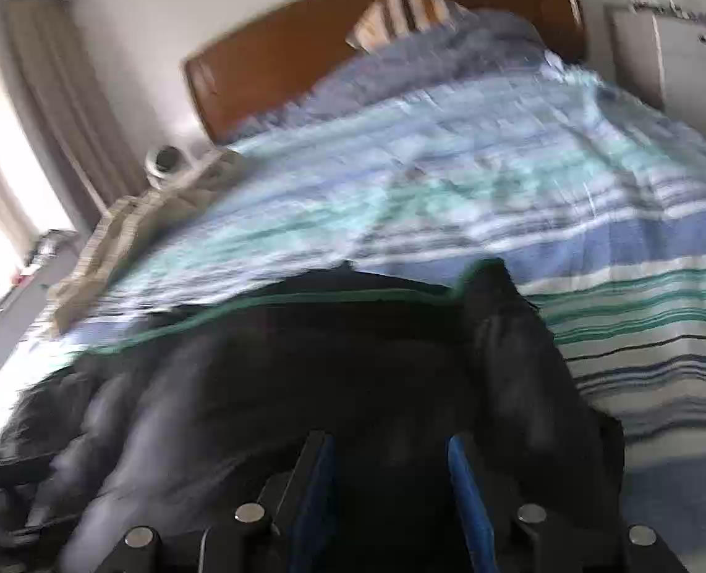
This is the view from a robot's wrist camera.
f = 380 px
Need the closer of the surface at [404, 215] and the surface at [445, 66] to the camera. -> surface at [404, 215]
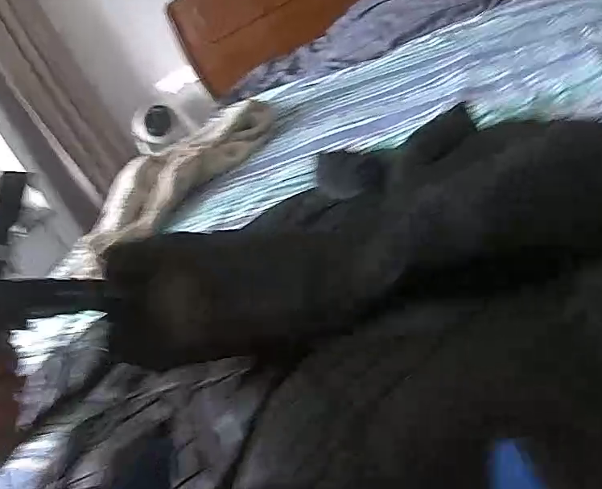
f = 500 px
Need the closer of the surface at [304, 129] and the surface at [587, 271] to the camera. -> surface at [587, 271]
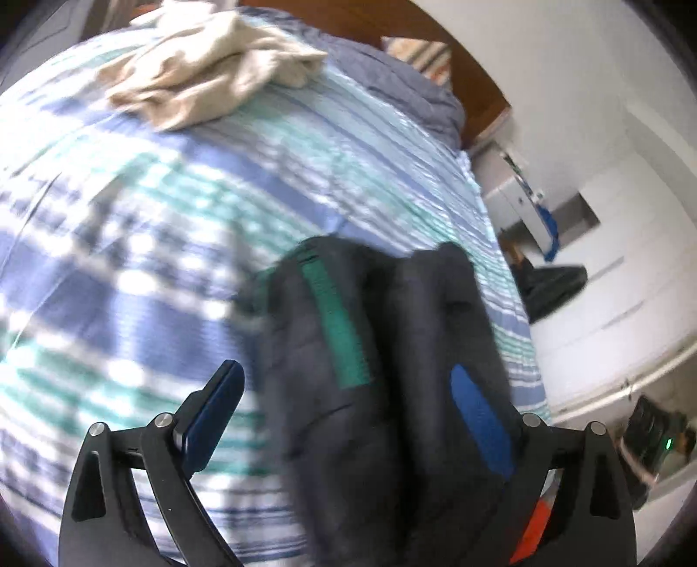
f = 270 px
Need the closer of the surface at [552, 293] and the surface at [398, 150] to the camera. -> surface at [398, 150]
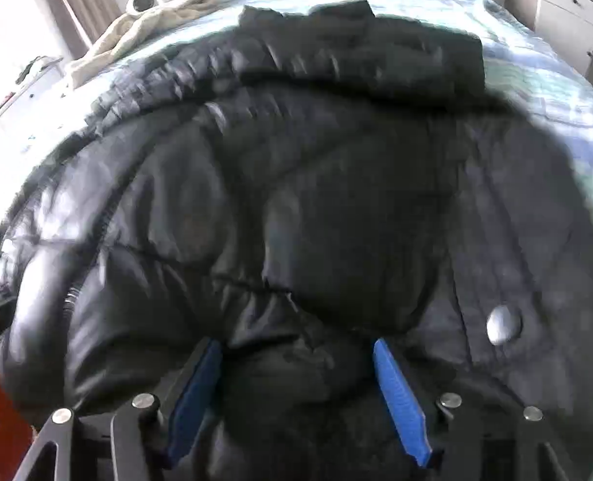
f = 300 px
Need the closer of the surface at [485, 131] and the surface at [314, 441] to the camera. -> surface at [314, 441]
